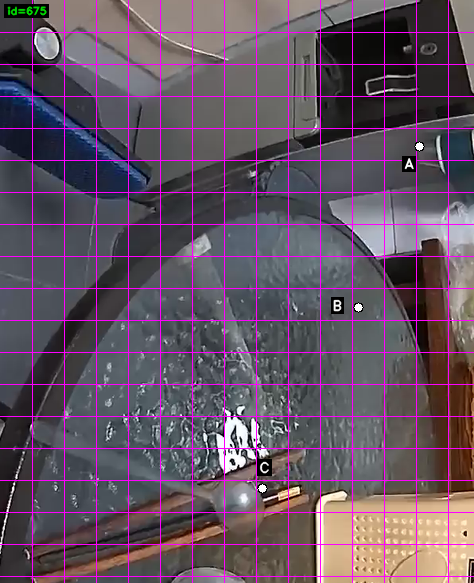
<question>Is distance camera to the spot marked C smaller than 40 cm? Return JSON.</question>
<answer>{"estimate": true}</answer>
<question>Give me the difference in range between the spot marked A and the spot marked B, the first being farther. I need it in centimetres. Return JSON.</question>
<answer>{"estimate_cm": 33.1}</answer>
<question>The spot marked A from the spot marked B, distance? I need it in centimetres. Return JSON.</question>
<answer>{"estimate_cm": 49.4}</answer>
